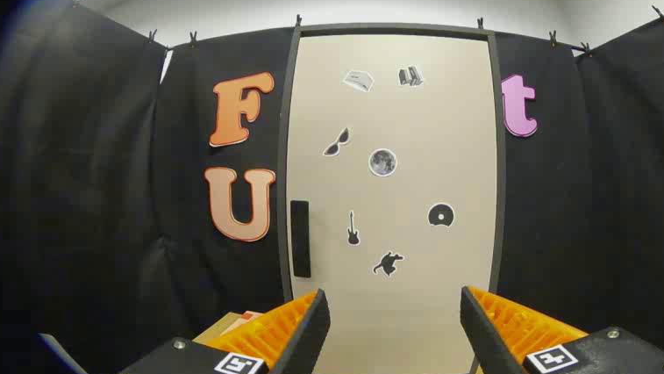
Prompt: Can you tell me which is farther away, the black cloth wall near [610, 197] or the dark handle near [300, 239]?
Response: The black cloth wall sits farther back.

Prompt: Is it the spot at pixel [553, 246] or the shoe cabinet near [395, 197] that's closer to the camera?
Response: It's the shoe cabinet near [395, 197].

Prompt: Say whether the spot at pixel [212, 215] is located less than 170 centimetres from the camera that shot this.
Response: yes

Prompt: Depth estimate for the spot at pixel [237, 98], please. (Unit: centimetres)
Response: The depth is 114.2 centimetres.

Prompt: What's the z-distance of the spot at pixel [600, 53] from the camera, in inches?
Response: Depth: 26.3 inches.

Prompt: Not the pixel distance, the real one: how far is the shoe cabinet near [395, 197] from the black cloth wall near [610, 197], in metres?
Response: They're about 0.959 metres apart.

